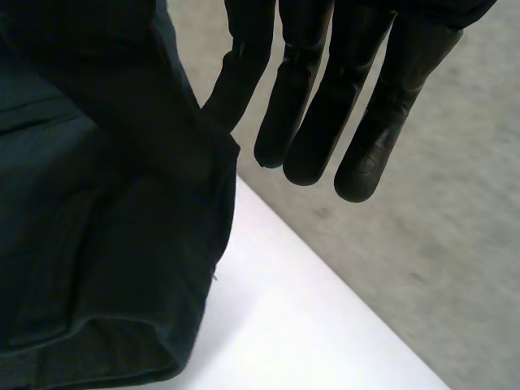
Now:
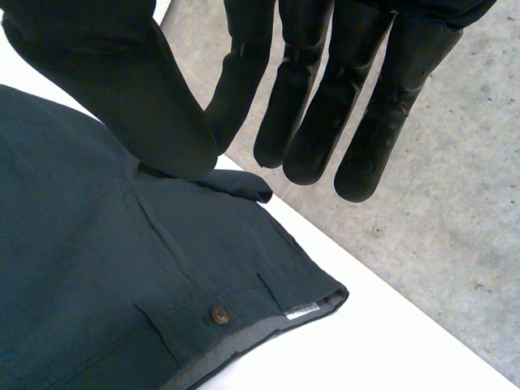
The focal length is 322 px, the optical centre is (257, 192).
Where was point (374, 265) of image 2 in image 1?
[318, 245]
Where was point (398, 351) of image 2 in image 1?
[324, 336]
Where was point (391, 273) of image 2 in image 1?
[333, 255]
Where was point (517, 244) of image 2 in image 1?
[458, 239]
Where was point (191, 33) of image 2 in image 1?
out of view
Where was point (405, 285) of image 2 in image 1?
[345, 268]
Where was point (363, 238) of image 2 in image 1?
[310, 217]
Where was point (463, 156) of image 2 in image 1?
[421, 142]
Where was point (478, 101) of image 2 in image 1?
[445, 84]
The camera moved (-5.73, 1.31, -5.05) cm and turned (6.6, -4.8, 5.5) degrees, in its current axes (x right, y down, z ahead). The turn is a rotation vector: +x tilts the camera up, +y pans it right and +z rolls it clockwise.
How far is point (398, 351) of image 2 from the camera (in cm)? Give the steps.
In image 1: (324, 336)
Lens distortion: small
Corrected for the turn = (324, 336) rotated by (-6.6, 4.8, -5.5) degrees = (374, 378)
Parallax in y = 378 - 351 = 27 px
Pixels from centre = 378 - 192 = 186 px
Depth = (focal length × move down - pixels from centre × move ahead) / parallax = (322 × 1.31 - 186 × (-5.05)) / 27 = (421.82 - (-939.3)) / 27 = 1361.12 / 27 = 50.4 cm
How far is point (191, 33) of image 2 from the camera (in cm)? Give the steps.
In image 1: out of view, so can't triangulate
Depth ≈ 85.5 cm
